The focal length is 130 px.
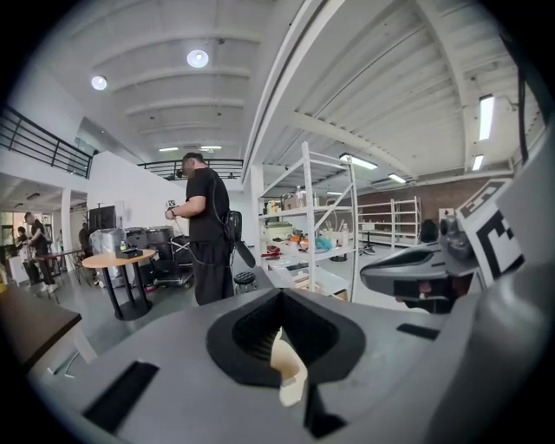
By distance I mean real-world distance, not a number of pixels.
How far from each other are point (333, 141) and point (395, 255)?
285.8 cm

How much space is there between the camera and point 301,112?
1.535m

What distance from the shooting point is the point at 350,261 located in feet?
11.490

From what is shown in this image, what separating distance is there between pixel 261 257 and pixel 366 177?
15.612ft

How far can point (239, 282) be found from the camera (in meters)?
1.708

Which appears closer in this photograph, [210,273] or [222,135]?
[210,273]

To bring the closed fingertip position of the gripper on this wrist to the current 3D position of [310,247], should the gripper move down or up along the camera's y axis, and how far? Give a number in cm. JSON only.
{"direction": "down", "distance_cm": 14.5}

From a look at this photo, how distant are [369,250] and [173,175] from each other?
7999 mm

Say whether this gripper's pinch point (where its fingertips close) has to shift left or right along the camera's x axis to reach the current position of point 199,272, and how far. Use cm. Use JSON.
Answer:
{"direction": "left", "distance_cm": 64.0}

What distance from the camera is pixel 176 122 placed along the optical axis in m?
3.873

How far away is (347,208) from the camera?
1231 millimetres

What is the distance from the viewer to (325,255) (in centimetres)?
110.2

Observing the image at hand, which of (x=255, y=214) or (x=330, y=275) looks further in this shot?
(x=255, y=214)

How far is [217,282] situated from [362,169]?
464.0 cm

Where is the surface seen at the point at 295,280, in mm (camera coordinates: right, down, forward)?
(155, 579, 1252)

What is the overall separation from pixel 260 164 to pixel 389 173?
4411mm

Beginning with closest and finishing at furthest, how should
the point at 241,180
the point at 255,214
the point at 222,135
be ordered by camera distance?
the point at 255,214 < the point at 241,180 < the point at 222,135

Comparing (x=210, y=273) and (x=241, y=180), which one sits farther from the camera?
(x=241, y=180)

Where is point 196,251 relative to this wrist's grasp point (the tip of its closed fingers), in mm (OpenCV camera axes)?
(-651, 169, 791)

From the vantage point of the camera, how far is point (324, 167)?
121.9 centimetres

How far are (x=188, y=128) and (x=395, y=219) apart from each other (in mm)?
9772

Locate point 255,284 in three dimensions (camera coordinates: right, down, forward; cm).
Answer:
(-37.7, 94.0, 189.7)

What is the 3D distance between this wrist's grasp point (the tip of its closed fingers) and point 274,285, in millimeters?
2083

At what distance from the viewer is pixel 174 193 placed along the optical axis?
2.823 meters

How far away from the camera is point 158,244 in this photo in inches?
81.37

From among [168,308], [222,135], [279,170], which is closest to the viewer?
[168,308]

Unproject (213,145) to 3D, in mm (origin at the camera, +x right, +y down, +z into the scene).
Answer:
(-3493, -4128, 5916)
